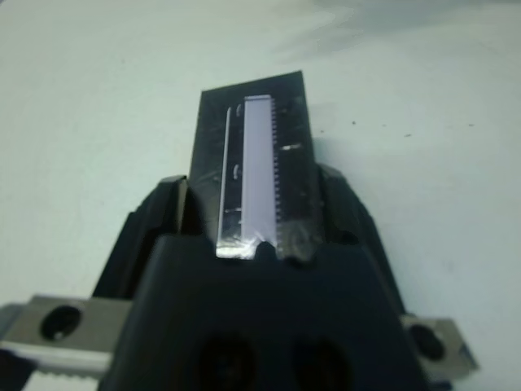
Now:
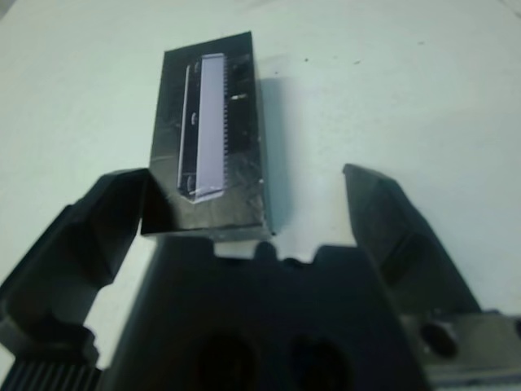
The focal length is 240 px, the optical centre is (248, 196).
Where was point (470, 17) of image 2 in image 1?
[510, 106]
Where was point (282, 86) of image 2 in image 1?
[330, 147]
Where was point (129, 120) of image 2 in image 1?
[146, 158]
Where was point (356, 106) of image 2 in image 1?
[414, 183]
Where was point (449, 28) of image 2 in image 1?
[493, 115]
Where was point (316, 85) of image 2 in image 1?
[367, 152]
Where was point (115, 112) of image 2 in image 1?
[127, 144]
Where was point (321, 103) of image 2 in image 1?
[376, 173]
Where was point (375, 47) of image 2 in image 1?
[424, 122]
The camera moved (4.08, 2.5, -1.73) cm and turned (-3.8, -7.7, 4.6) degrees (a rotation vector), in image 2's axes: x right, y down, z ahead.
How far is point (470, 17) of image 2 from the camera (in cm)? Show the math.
In image 1: (510, 106)
Lens distortion: too large to triangulate
Estimated depth ≈ 12.4 cm
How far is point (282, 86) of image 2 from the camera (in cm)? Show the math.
In image 1: (330, 147)
Lens distortion: small
Corrected for the turn = (330, 147) rotated by (3.8, 7.7, -4.6) degrees = (365, 119)
Parallax in x = 365 - 282 = 83 px
Pixels from centre = 365 - 248 = 117 px
Depth = (focal length × move right - pixels from centre × move ahead) / parallax = (240 × 4.08 - 117 × (-1.73)) / 83 = (979.2 - (-202.41)) / 83 = 1181.61 / 83 = 14.2 cm
